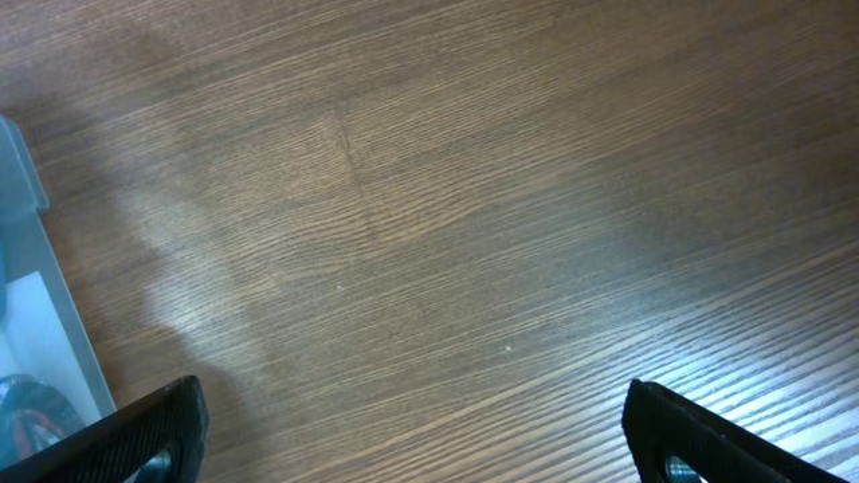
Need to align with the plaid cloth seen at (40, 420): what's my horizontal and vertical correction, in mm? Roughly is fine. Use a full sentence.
You point straight at the plaid cloth seen at (40, 420) after moving 201 millimetres to the left and 108 millimetres down.
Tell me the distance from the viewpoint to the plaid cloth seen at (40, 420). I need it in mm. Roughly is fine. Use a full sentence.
Along the camera's viewing axis, the plaid cloth seen at (40, 420) is 226 millimetres out.
